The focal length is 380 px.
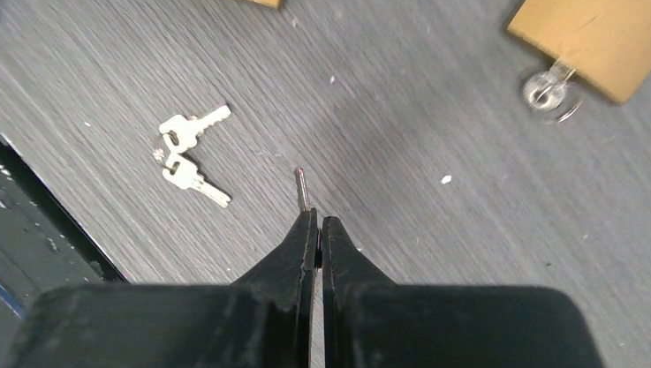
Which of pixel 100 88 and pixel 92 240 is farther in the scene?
pixel 92 240

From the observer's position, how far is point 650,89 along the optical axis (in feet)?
0.611

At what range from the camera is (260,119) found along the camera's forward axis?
20.6 cm

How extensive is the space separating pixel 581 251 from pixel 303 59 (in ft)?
0.599

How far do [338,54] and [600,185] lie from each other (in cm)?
15.4

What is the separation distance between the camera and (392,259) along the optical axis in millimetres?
217

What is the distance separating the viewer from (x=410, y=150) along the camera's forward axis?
20.3cm

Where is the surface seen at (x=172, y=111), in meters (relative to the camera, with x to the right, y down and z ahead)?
(-0.084, -0.040, 0.210)

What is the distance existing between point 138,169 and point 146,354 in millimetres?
210

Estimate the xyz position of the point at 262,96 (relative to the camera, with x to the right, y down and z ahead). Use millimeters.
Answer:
(-33, -47, 204)

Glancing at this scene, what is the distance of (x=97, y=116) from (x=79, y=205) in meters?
0.055

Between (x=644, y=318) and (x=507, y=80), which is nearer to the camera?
(x=507, y=80)

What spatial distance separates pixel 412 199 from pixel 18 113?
23.0cm

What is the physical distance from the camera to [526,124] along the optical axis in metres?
0.195

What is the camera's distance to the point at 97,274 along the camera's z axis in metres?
0.235

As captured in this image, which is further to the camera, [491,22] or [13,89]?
[13,89]

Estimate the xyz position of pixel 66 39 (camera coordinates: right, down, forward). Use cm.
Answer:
(-14.1, -7.9, 20.6)

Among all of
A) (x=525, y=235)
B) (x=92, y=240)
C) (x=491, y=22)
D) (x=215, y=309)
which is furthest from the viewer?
(x=92, y=240)

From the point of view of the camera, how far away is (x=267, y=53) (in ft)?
0.652

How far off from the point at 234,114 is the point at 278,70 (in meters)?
0.034

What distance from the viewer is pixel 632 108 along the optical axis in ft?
0.620

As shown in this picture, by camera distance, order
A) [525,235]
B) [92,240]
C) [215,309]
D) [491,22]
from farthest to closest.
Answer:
[92,240] > [525,235] > [491,22] > [215,309]

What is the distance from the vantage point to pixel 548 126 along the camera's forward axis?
0.638 feet
